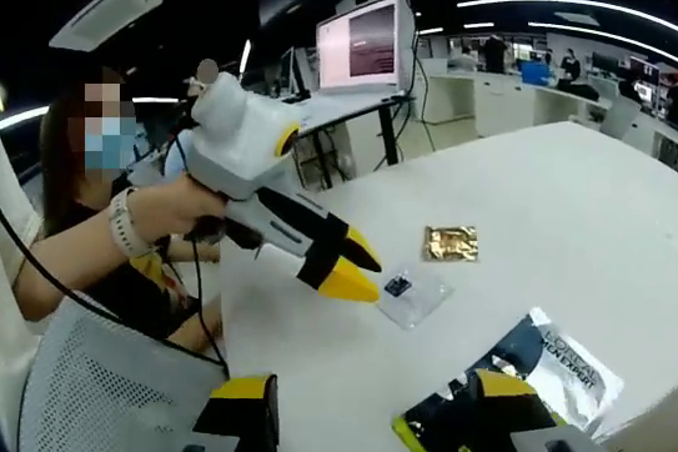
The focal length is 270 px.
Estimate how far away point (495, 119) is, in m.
2.219
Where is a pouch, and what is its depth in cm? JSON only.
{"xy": [571, 375], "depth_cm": 15.2}
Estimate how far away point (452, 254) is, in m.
0.286
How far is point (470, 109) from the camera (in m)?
3.117
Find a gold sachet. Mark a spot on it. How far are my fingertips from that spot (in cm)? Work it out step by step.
Where the fingertips would meet: at (396, 367), depth ≈ 12.8 cm
Gold sachet: at (451, 242), depth ≈ 30.0 cm
Forward = object depth − fingertip depth = 30.0 − 12.8 = 17.2 cm
Right of the fingertips ≈ 7.9 cm
Down from the fingertips ≈ -7.5 cm
Total distance = √(forward² + right² + down²) = √(17.2² + 7.9² + (-7.5)²) = 20.4 cm
